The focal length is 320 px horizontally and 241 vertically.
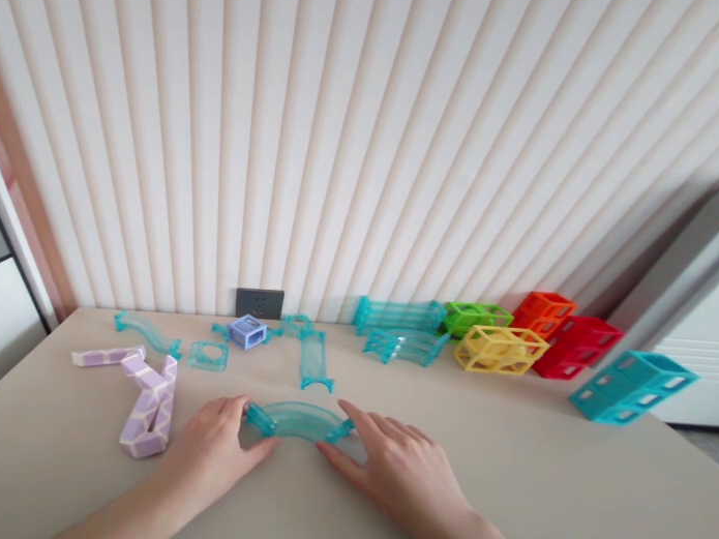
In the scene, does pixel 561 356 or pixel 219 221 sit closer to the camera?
pixel 219 221

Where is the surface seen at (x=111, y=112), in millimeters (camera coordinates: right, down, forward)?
(-307, -265, 328)

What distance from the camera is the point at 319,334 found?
585 mm

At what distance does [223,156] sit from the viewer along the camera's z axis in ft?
1.322

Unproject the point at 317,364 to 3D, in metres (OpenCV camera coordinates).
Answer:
(-0.070, 0.199, 0.516)

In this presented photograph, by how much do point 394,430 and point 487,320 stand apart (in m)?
0.368

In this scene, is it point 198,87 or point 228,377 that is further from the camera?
point 228,377

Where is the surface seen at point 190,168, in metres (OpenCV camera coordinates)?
(-0.233, -0.190, 0.400)

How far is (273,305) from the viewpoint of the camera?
1.946 ft

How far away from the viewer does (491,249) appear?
613 millimetres

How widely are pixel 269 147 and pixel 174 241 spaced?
244mm

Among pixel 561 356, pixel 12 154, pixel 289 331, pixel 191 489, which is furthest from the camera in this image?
pixel 561 356

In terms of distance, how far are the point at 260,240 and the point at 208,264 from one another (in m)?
0.112

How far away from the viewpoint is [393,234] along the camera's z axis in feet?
1.812

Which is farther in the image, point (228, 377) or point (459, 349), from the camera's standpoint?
point (459, 349)

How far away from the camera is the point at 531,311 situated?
701mm

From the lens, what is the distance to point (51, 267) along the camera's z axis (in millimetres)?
445

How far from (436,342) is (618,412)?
262 millimetres

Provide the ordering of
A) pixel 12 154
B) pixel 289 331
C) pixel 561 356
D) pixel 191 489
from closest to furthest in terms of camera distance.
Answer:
pixel 191 489
pixel 12 154
pixel 289 331
pixel 561 356

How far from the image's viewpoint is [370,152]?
1.483 ft

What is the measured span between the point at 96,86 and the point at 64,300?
1.646 ft

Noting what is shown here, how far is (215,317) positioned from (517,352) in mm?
509

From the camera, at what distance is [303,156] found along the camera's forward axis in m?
0.430
